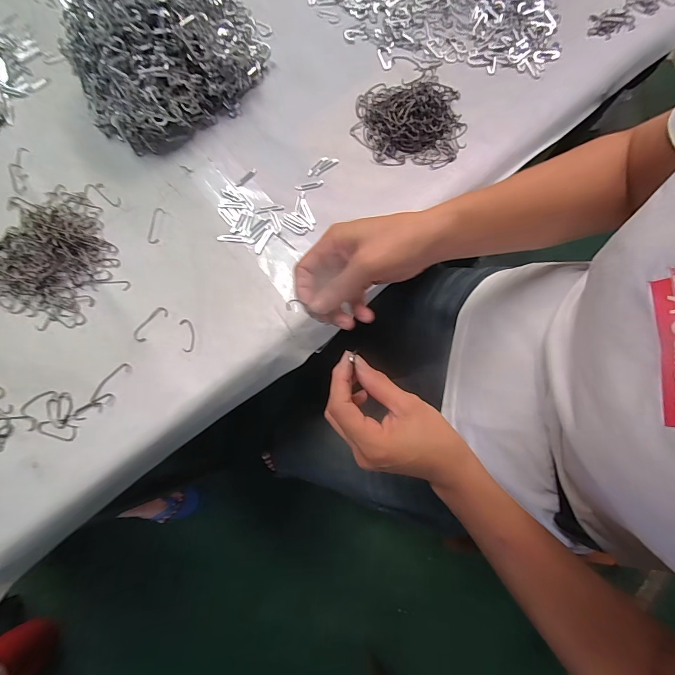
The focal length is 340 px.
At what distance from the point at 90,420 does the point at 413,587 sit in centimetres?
106.7

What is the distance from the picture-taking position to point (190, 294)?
0.387 metres

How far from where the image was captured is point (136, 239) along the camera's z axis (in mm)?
403

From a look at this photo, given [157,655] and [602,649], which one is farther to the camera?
[157,655]

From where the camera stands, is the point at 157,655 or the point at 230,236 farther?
the point at 157,655

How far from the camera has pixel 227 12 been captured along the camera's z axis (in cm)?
46.0

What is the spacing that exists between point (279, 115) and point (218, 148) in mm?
93

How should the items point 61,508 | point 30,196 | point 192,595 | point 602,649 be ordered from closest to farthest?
point 602,649 < point 61,508 < point 30,196 < point 192,595

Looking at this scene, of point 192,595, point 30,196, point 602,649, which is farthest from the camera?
point 192,595

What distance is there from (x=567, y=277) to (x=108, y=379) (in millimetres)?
480

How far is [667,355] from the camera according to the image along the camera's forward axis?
18.4 cm

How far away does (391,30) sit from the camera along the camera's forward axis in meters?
0.486

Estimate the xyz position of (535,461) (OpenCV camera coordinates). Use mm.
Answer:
(185, 115, 318)

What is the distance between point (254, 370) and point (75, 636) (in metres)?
1.268

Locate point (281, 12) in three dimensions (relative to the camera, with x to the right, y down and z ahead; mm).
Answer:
(-82, -473, 498)

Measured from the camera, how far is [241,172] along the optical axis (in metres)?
0.426

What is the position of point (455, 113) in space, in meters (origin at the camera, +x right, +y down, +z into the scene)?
(0.156, -0.295, 0.450)

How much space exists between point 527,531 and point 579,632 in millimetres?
67

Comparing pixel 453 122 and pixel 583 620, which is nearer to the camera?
pixel 583 620

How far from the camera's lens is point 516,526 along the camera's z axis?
0.835 ft

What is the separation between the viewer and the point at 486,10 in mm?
500

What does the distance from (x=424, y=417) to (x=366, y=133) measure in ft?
1.228

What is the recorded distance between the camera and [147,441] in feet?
1.130
